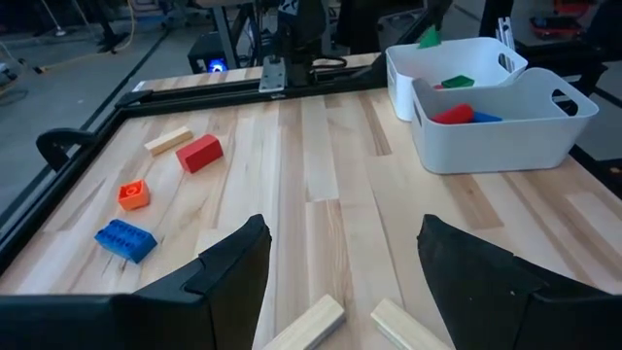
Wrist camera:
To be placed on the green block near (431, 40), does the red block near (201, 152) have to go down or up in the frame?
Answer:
up
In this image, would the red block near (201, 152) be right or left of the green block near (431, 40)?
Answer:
left
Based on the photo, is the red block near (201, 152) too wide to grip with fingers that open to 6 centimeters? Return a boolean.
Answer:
false
